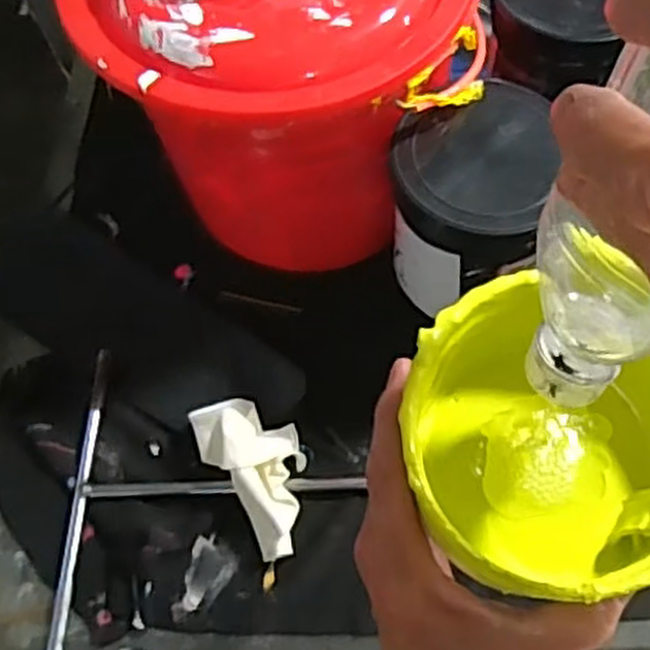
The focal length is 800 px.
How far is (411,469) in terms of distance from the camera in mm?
258

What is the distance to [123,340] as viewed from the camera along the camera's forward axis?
22.35 inches

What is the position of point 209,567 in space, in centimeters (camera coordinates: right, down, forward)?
(-6.8, 14.7, 50.6)

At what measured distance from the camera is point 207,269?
596 millimetres

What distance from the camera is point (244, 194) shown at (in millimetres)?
492

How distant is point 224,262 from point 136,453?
0.486 ft

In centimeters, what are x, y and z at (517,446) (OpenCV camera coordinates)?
(7.6, 4.7, 31.1)

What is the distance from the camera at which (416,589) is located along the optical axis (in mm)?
311

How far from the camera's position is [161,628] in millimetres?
497

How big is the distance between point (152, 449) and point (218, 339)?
85 millimetres

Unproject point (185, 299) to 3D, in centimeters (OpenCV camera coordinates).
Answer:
(-9.7, -1.9, 58.2)

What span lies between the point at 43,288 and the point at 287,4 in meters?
0.275

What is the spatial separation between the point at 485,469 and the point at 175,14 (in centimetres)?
27.7

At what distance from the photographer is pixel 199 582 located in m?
0.504

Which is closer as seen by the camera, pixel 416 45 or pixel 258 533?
pixel 416 45

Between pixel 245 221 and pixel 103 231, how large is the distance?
0.152m

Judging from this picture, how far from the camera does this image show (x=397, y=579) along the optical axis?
31.3 cm

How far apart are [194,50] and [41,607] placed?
339 millimetres

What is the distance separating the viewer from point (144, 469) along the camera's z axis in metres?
0.538
